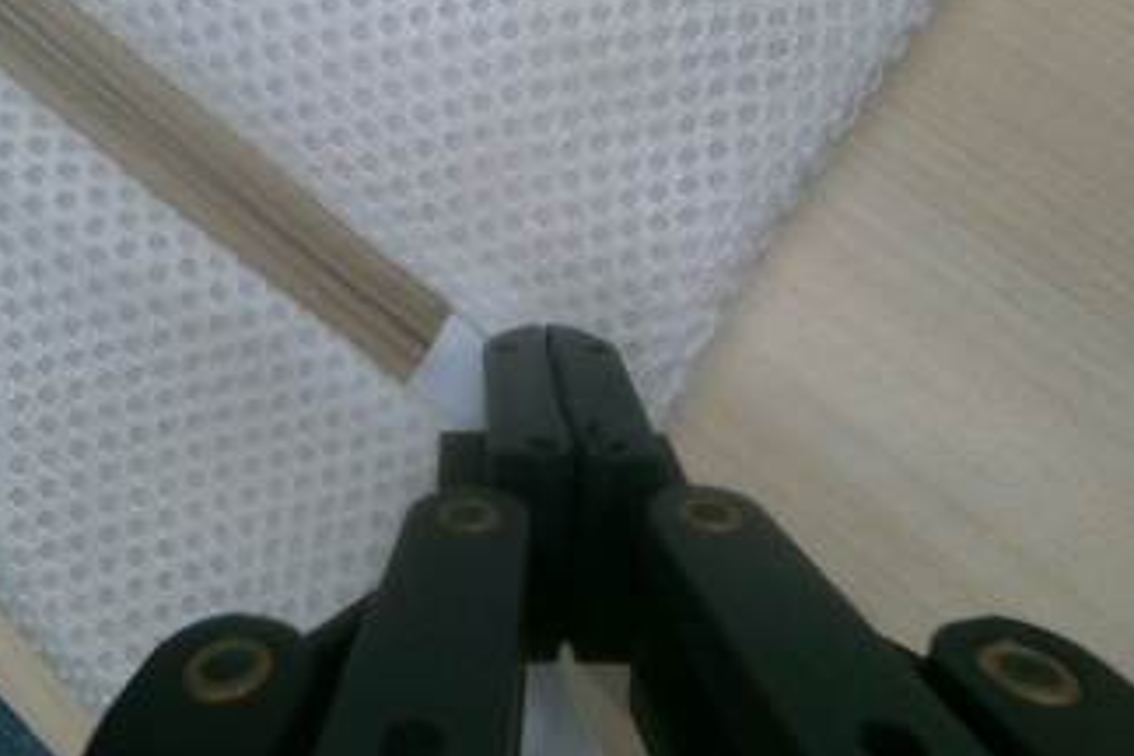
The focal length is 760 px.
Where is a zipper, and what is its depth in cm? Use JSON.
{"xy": [169, 162], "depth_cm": 10.0}
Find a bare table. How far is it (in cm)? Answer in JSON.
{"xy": [995, 327], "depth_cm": 10.6}
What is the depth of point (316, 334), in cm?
9.5
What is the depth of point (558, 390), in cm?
8.0
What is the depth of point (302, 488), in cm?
9.2
